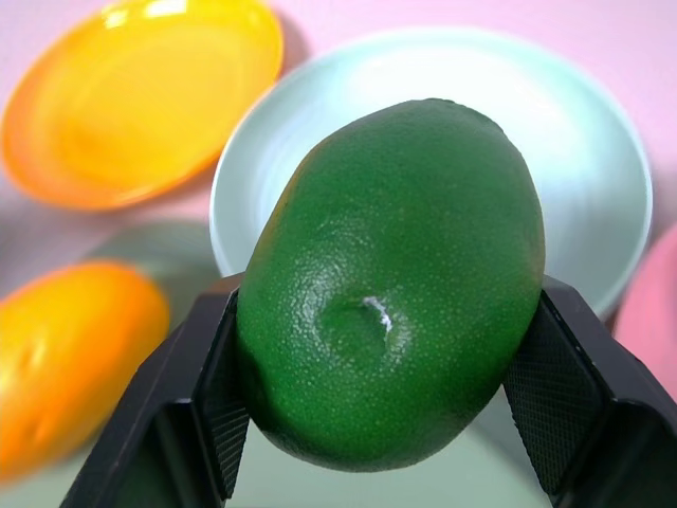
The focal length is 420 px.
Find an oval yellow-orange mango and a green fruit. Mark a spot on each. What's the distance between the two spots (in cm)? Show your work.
Oval yellow-orange mango: at (78, 330), depth ≈ 15.5 cm
Green fruit: at (391, 286), depth ≈ 6.3 cm
Gap in the image plane ≈ 10.7 cm
Depth gap = 15.5 - 6.3 = 9.2 cm
Total distance = √(gap in the image plane² + depth gap²) = √(10.7² + 9.2²) = 14.1 cm
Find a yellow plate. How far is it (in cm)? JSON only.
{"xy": [191, 73], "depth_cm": 29.8}
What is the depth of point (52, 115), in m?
0.300
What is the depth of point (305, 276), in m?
0.065
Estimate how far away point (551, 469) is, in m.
0.070
